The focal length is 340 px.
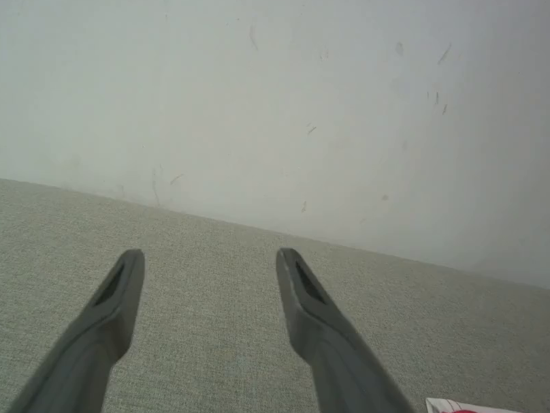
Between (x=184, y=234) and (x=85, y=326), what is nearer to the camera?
(x=85, y=326)

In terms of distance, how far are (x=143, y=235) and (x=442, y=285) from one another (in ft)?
1.179

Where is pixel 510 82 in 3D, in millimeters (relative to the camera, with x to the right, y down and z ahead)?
(333, -177, 525)

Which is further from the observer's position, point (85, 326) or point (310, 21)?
point (310, 21)

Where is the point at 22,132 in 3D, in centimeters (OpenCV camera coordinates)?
(-42.3, -12.6, 50.7)

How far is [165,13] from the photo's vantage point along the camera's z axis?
0.450 metres

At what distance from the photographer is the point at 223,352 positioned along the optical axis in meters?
0.239

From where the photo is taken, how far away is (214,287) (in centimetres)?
30.2

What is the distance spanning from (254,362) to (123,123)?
43.3 cm

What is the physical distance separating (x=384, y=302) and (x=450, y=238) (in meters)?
0.343

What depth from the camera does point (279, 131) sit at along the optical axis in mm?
536

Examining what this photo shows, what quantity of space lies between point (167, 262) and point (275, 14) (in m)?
0.363

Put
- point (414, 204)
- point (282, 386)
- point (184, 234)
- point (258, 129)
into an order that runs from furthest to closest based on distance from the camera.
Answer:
1. point (414, 204)
2. point (258, 129)
3. point (184, 234)
4. point (282, 386)

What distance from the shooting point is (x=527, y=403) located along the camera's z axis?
28.2 cm

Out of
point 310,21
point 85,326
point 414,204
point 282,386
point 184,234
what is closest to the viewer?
point 85,326

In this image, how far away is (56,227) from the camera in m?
0.327

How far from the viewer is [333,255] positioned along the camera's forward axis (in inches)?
17.08

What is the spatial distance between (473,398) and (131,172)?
0.525m

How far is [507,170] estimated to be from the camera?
586mm

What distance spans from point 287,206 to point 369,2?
1.041 feet

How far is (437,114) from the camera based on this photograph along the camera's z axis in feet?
1.766

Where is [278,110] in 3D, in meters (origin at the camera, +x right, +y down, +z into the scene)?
(0.004, -0.146, 0.521)
